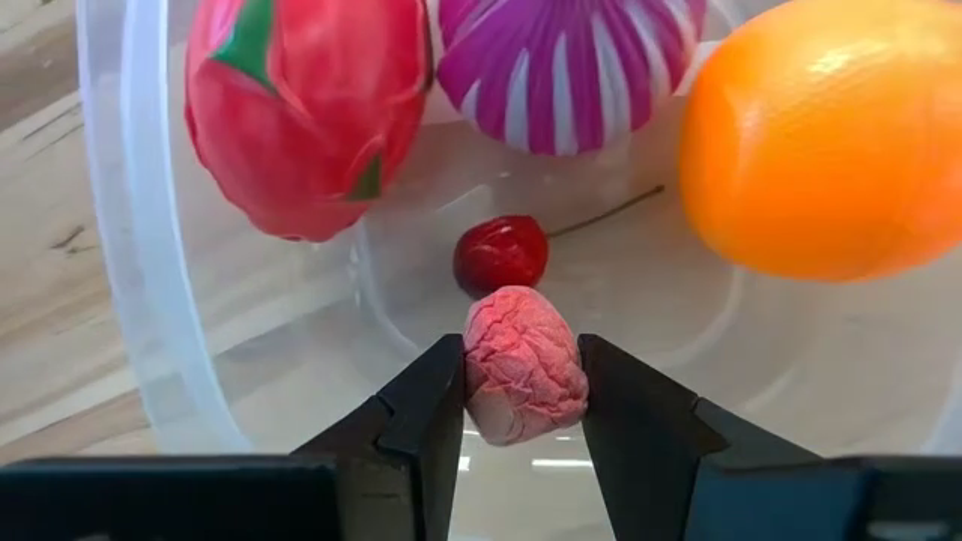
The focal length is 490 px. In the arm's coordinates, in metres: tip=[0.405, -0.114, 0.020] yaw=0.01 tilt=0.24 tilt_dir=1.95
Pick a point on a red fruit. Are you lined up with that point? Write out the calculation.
Red fruit: at (502, 247)
Going straight down, the gripper lands at: (529, 359)
Offset right in the picture ≈ -0.006 m
Offset up in the picture ≈ 0.025 m
Picture right, in the arm's axes = (cos(yaw), sin(yaw)) = (cos(0.01), sin(0.01)) = (1.000, 0.010)
Picture up, in the arm's axes = (-sin(yaw), cos(yaw)) = (-0.010, 1.000)
Move = offset right · picture right + offset up · picture up = -0.006 · (1.000, 0.010) + 0.025 · (-0.010, 1.000) = (-0.006, 0.025) m
Target = tip + move = (0.405, -0.114) + (-0.006, 0.025) = (0.399, -0.089) m
Distance to move = √((-0.006)² + 0.025²) = 0.026 m
Lined up (within 0.02 m)? 0.026 ≥ 0.02, so no
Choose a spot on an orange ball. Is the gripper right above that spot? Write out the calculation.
Orange ball: at (822, 134)
Going straight down, the gripper lands at: (529, 359)
Offset right in the picture ≈ 0.048 m
Offset up in the picture ≈ 0.046 m
Picture right, in the arm's axes = (cos(yaw), sin(yaw)) = (cos(0.01), sin(0.01)) = (1.000, 0.010)
Picture up, in the arm's axes = (-sin(yaw), cos(yaw)) = (-0.010, 1.000)
Move = offset right · picture right + offset up · picture up = 0.048 · (1.000, 0.010) + 0.046 · (-0.010, 1.000) = (0.048, 0.046) m
Target = tip + move = (0.405, -0.114) + (0.048, 0.046) = (0.453, -0.068) m
Distance to move = √(0.048² + 0.046²) = 0.066 m
Lined up (within 0.02 m)? 0.066 ≥ 0.02, so no
